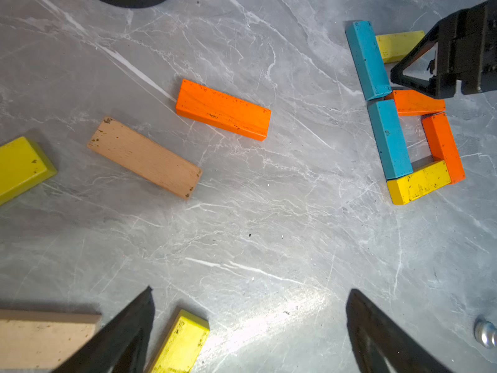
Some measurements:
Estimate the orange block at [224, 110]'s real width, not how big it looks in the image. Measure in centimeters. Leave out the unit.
3.2
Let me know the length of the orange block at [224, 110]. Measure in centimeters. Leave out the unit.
8.8
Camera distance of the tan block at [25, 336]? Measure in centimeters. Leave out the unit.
14.7
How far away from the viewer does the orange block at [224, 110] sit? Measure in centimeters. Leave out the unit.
19.7
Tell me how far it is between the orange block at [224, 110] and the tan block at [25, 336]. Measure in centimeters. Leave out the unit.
21.9
